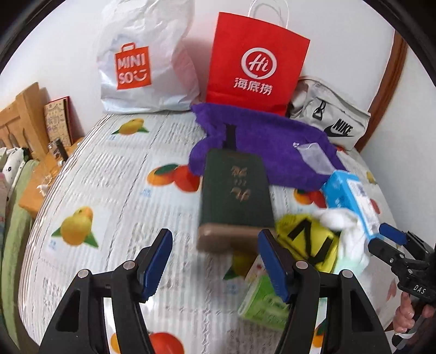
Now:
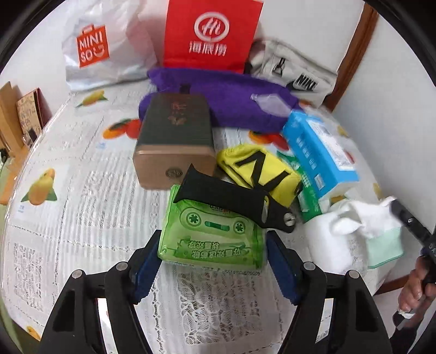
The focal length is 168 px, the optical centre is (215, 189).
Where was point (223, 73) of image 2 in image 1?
[267, 115]
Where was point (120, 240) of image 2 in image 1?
[174, 301]
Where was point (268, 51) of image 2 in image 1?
[310, 92]
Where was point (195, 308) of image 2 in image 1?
out of view
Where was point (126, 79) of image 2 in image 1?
[168, 109]
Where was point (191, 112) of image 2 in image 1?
[253, 182]
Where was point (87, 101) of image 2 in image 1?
[125, 130]
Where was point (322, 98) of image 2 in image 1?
[355, 141]
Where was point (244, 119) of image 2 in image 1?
[292, 178]
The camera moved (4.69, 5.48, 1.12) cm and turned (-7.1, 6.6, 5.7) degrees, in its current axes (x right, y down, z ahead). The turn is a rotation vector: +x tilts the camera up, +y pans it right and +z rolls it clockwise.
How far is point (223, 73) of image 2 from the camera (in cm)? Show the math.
Same point in image 1: (267, 115)
Lens distortion: too large to triangulate
Depth by eye ≈ 35.7 cm
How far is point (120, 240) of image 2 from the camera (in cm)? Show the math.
Same point in image 1: (174, 301)
Lens distortion: too large to triangulate
Depth by eye ≈ 14.7 cm
